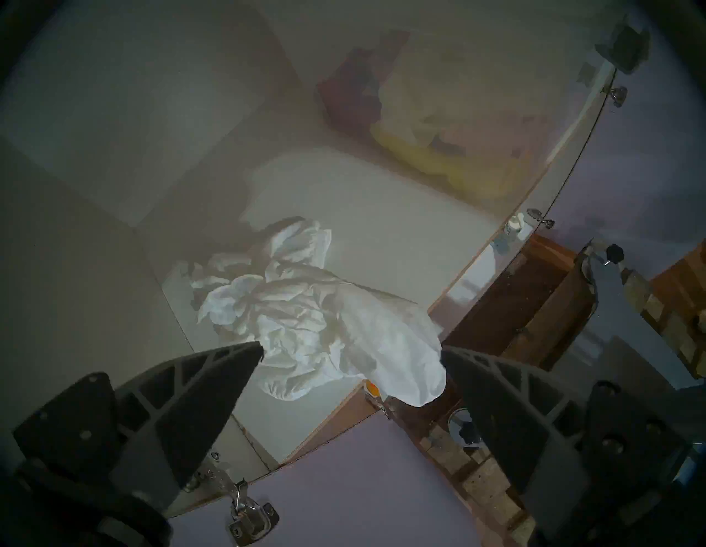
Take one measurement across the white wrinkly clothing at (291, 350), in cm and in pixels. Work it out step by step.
Actual size ≈ 15.0 cm
Edge pixels: (260, 388), (349, 282)
Apparent size = √((349 - 260)² + (388 - 282)²) = 138 px
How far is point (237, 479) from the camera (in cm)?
19.3
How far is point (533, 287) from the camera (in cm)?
103.8
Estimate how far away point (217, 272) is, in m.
0.330
